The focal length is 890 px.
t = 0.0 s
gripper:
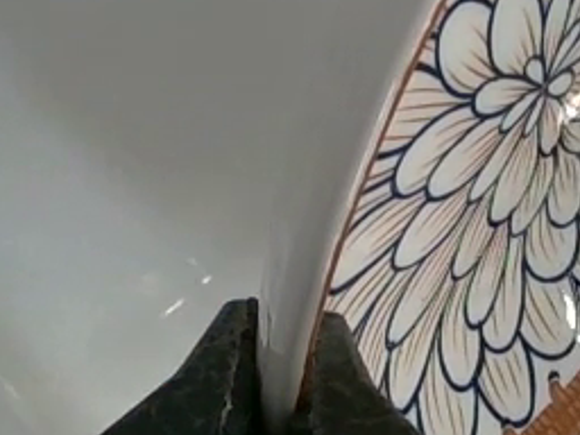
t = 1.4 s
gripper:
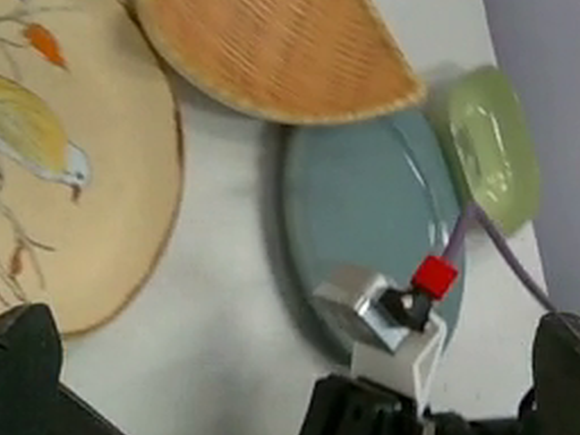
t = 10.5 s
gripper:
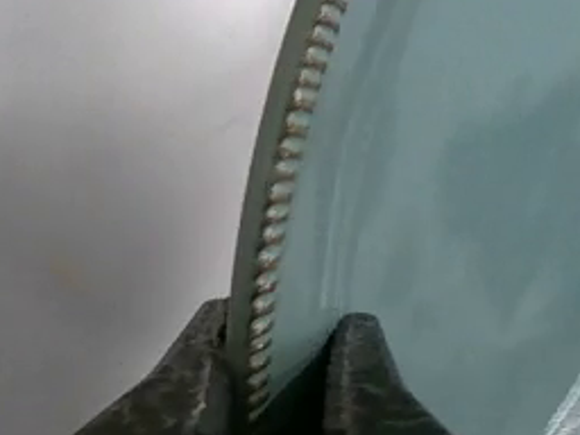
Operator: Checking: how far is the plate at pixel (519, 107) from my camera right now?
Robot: 183 mm
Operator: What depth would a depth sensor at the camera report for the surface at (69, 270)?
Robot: 266 mm
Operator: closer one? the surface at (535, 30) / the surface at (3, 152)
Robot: the surface at (535, 30)
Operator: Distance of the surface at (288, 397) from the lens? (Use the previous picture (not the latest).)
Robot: 547 mm
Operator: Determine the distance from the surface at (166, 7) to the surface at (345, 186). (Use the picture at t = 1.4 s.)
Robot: 193 mm
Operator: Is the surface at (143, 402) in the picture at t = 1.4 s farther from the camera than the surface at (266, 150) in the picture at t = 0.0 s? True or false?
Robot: true
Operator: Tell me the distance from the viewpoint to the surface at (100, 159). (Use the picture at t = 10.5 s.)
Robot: 279 mm
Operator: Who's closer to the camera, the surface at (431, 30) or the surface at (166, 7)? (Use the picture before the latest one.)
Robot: the surface at (166, 7)
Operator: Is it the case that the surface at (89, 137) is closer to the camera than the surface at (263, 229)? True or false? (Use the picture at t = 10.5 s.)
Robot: false
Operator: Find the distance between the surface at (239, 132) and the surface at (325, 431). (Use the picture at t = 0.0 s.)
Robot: 181 mm
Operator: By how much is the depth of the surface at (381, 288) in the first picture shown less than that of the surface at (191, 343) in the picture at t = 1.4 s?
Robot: 322 mm
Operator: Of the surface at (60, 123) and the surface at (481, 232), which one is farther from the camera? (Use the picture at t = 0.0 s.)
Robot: the surface at (60, 123)
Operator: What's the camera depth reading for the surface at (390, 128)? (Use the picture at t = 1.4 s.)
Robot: 678 mm
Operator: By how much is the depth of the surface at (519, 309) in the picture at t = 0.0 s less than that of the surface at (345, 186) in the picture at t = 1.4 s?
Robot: 414 mm
